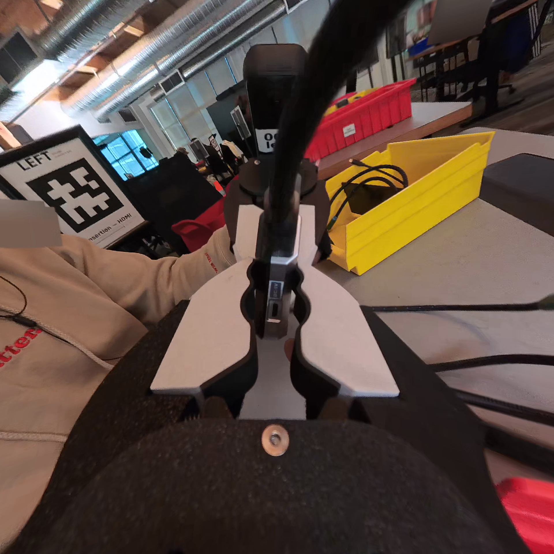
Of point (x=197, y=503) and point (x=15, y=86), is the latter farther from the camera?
yes
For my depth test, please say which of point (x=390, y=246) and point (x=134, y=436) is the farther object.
point (x=390, y=246)
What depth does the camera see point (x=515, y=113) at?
~228.6 cm
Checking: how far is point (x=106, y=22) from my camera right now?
~273.9 cm
